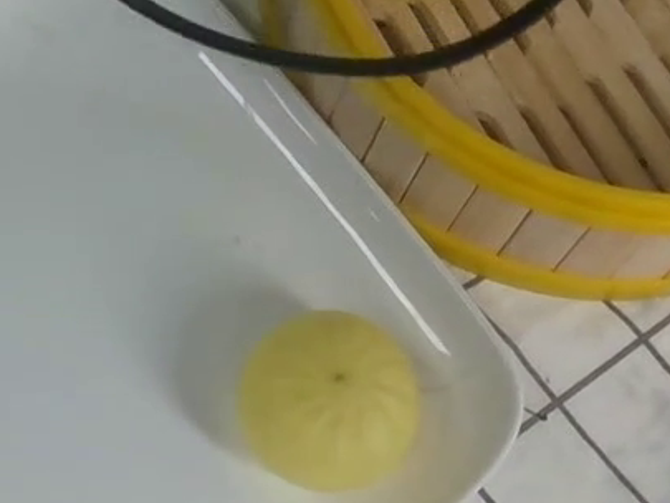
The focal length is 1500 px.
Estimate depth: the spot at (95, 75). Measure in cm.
52.2 cm.
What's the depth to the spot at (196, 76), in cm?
52.7 cm.
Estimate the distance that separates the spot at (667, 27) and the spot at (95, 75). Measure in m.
0.202 m.
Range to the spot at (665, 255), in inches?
19.6 in.
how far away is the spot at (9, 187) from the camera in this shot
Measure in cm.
49.7 cm.
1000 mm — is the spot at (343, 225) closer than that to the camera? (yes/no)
Yes.
